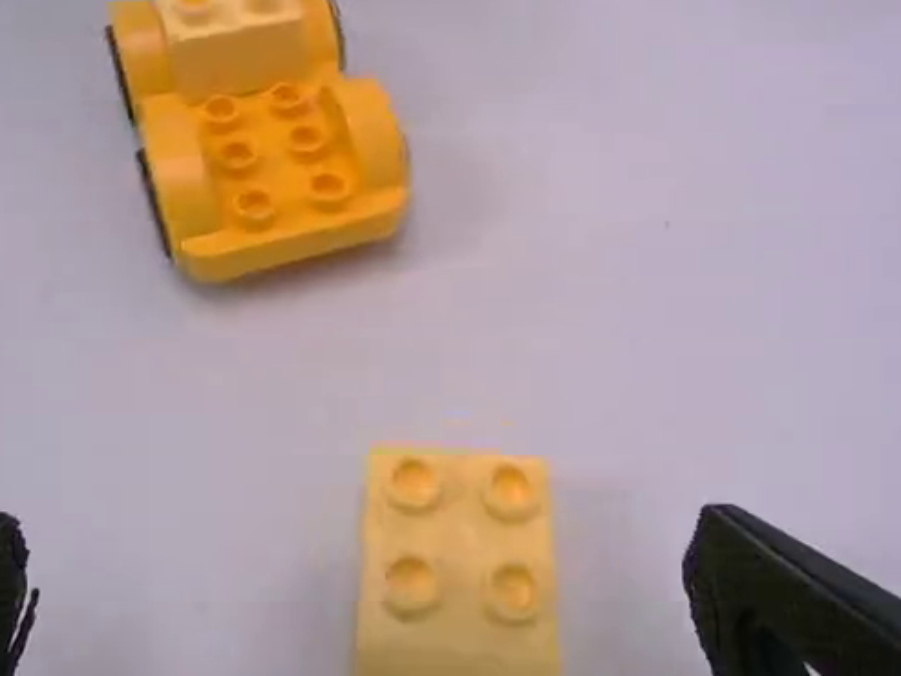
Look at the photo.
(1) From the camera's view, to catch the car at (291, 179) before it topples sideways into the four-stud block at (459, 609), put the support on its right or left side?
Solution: right
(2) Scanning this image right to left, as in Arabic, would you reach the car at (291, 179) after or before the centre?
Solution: after
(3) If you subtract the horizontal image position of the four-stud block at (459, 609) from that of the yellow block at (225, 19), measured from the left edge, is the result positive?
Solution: no
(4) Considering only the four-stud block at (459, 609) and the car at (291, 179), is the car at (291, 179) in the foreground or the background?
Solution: the background
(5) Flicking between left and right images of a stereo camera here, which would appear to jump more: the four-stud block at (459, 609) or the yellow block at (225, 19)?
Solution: the four-stud block
